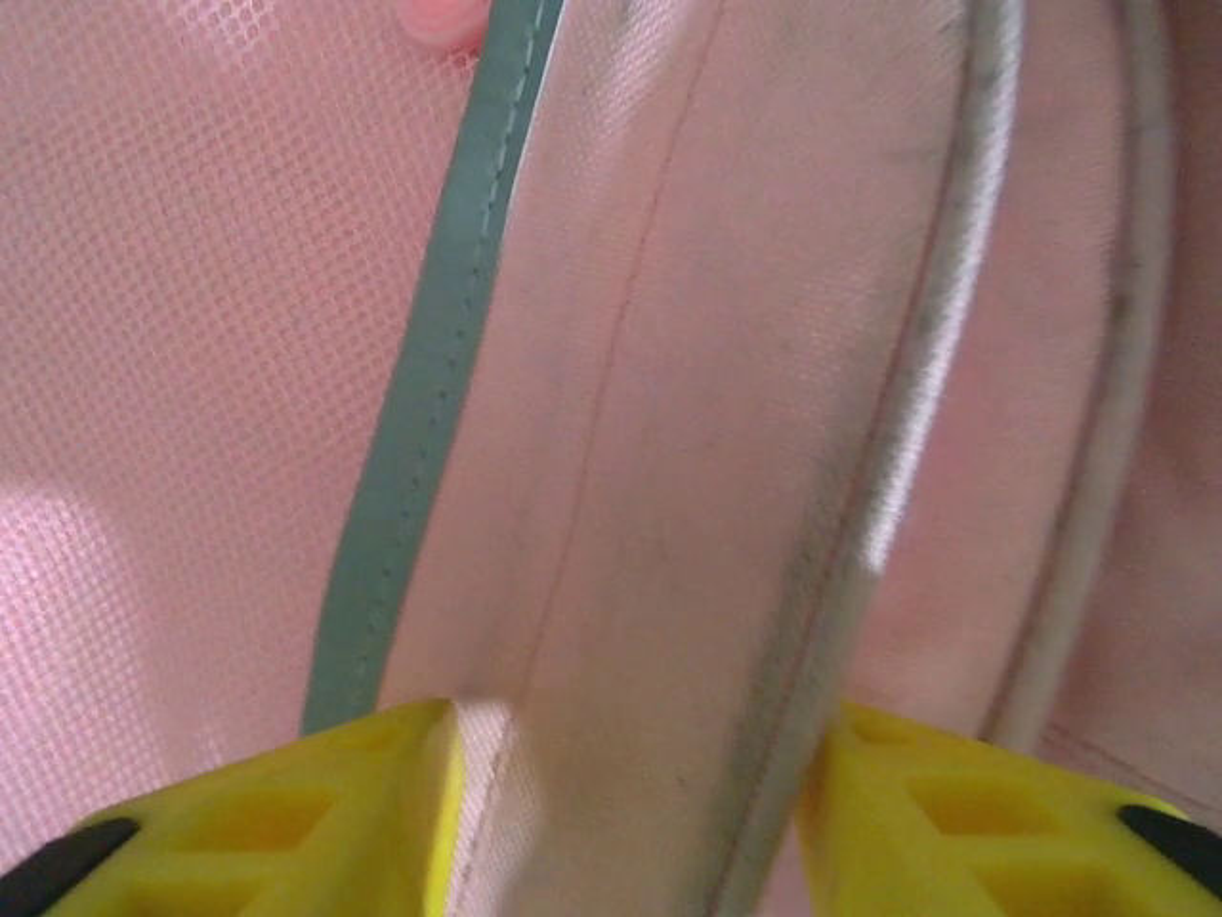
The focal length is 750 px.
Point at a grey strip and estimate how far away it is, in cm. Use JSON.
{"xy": [401, 478], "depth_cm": 10.5}
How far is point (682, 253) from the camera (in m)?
0.092
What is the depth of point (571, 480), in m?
0.098
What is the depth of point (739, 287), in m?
0.089
